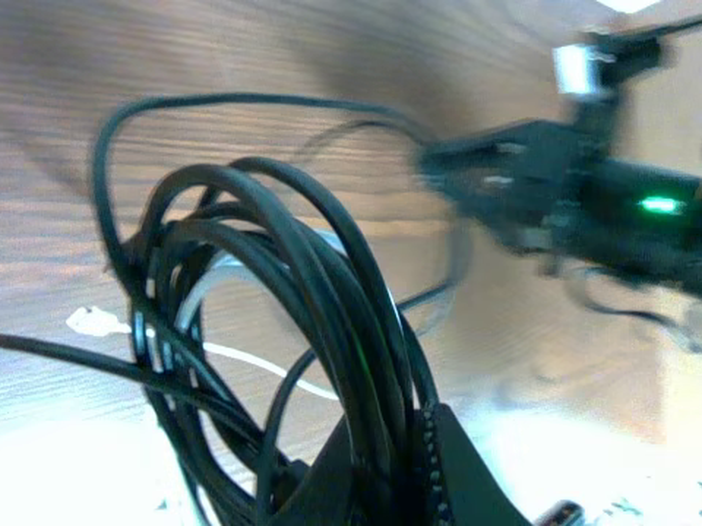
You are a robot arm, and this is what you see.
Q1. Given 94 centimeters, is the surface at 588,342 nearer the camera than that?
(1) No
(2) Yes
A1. (2)

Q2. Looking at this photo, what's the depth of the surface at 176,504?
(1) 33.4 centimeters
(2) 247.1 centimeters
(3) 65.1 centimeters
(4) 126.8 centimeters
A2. (1)

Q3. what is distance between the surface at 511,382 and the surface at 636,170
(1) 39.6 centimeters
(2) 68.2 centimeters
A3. (1)

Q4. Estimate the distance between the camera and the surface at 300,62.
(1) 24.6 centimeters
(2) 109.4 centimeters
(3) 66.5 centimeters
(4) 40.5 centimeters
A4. (4)

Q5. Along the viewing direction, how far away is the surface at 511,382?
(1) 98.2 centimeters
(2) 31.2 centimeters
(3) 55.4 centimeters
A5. (3)

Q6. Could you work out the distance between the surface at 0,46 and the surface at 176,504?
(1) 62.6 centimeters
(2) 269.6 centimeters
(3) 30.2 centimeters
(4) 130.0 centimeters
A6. (3)

